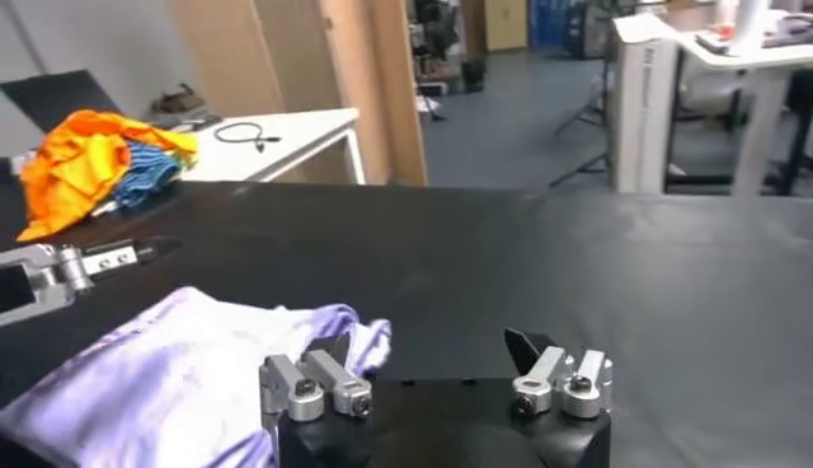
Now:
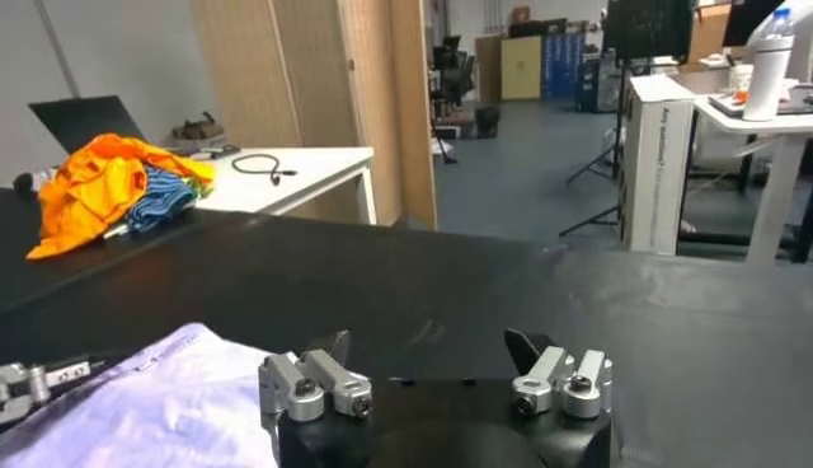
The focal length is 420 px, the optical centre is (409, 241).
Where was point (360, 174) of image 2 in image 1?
[345, 136]
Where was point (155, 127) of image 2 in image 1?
[132, 102]
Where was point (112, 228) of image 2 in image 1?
[100, 205]
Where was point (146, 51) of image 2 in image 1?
[112, 21]
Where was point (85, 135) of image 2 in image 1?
[60, 113]
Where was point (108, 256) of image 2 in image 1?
[99, 233]
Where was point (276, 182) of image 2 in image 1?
[261, 149]
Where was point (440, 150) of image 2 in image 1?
[426, 108]
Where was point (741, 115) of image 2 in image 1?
[725, 50]
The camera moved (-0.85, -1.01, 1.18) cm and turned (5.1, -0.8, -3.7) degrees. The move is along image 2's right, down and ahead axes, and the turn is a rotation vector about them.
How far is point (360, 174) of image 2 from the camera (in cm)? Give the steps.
Match in image 1: (345, 136)
Lens distortion: small
Corrected for the turn = (345, 136) rotated by (-5.1, 0.8, 3.7) degrees = (358, 171)
Shift in y = 171 - 174 = -3 px, too small to triangulate
Depth by eye ~ 134.6 cm
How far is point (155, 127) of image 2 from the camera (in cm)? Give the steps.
Match in image 1: (132, 102)
Lens distortion: small
Corrected for the turn = (132, 102) rotated by (-5.1, 0.8, 3.7) degrees = (155, 127)
Shift in x = 155 - 155 = 0 px, too small to triangulate
Depth by eye ~ 365.5 cm
